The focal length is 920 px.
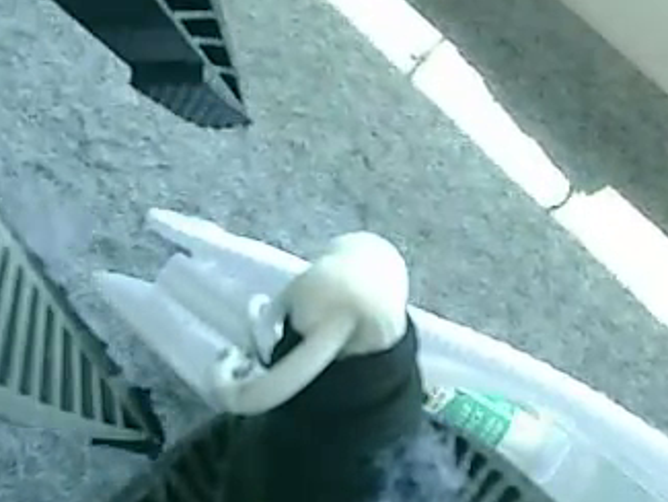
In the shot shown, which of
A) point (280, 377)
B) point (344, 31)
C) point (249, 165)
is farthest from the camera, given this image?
point (344, 31)

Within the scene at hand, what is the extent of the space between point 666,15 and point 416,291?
249 mm

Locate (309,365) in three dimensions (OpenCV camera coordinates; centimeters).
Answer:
(-0.2, 1.1, 8.7)

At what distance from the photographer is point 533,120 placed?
0.454 meters

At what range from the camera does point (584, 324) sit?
0.392 metres

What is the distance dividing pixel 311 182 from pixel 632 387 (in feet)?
0.523

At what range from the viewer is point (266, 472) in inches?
4.17

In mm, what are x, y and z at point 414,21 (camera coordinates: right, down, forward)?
(40, -114, 459)

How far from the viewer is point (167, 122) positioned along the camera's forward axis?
0.362 m

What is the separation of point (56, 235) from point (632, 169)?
0.947 feet

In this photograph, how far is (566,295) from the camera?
39.7 cm

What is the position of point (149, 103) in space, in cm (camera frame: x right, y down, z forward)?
(-7.1, -5.7, 36.4)

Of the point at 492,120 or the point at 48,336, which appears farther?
the point at 492,120

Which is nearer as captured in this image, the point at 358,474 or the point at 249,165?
the point at 358,474

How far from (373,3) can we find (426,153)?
91 mm

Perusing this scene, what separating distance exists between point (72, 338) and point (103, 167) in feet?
0.756

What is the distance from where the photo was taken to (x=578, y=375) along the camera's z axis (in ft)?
1.228

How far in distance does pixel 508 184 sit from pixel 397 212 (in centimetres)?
6.7

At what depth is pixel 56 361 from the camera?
11.5 centimetres

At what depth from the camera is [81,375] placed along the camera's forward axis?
120 millimetres

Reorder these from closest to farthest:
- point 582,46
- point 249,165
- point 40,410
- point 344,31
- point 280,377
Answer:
point 280,377 < point 40,410 < point 249,165 < point 344,31 < point 582,46

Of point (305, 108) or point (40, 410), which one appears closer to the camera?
point (40, 410)

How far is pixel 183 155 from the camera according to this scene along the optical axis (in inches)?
14.04
